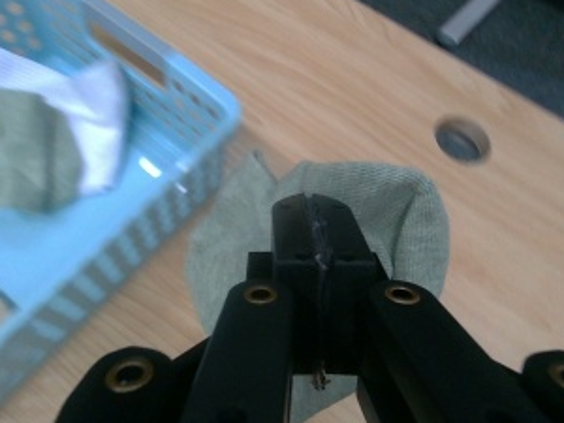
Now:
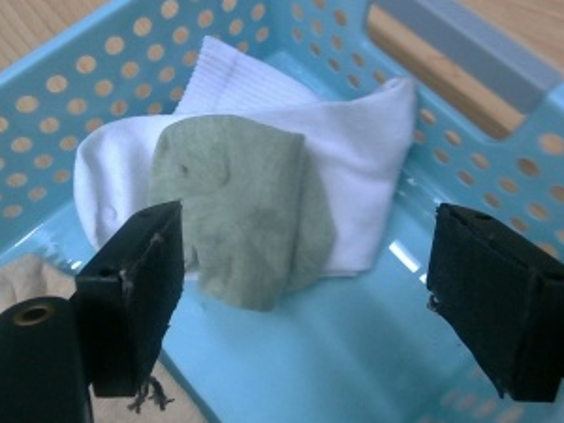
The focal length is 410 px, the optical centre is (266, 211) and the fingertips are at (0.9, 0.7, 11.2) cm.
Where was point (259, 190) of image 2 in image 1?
[18, 134]
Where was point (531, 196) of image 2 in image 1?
[189, 122]
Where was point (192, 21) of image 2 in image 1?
out of view
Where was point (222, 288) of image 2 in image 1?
out of view
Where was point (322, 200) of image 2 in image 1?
[72, 141]
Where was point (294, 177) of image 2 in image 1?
[40, 123]
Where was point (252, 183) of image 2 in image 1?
[14, 130]
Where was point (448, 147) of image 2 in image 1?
[150, 102]
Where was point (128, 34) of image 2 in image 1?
out of view
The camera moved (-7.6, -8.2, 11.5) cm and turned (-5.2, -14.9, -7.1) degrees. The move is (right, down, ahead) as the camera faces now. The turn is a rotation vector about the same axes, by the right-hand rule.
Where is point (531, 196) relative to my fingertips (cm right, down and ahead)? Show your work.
In image 1: (189, 122)
Lens distortion: small
Corrected for the turn = (189, 122) rotated by (5.2, 14.9, 7.1) degrees = (310, 81)
Disparity in x = 310 − 531 = -221 px
Pixels from centre = 310 − 266 = 44 px
Depth = (focal length × move right − pixels from centre × move ahead) ÷ disparity = (410 × (-7.6) − 44 × 11.5) ÷ (-221) = (-3116 − 506) ÷ (-221) = -3622 ÷ (-221) = 16.4 cm
Right of the camera = (x − centre x) × depth ÷ focal length = (531 − 266) × 16.4 ÷ 410 = 10.6 cm
Down from the camera = (y − centre y) × depth ÷ focal length = (196 − 211) × 16.4 ÷ 410 = -0.6 cm
Offset = (right, down, depth) − fingertips = (10.6, -0.6, 16.4) − (0.9, 0.7, 11.2) = (9.7, -1.3, 5.2) cm
Between the fingers? no
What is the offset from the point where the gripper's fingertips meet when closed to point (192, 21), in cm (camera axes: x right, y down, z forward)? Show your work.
In image 1: out of view, so can't triangulate
Depth ≈ 19.6 cm
Right of the camera = (x − centre x) × depth ÷ focal length = (192 − 266) × 19.6 ÷ 410 = -3.5 cm
Down from the camera = (y − centre y) × depth ÷ focal length = (21 − 211) × 19.6 ÷ 410 = -9.1 cm
Offset = (right, down, depth) − fingertips = (-3.5, -9.1, 19.6) − (0.9, 0.7, 11.2) = (-4.4, -9.8, 8.4) cm
Between the fingers? no
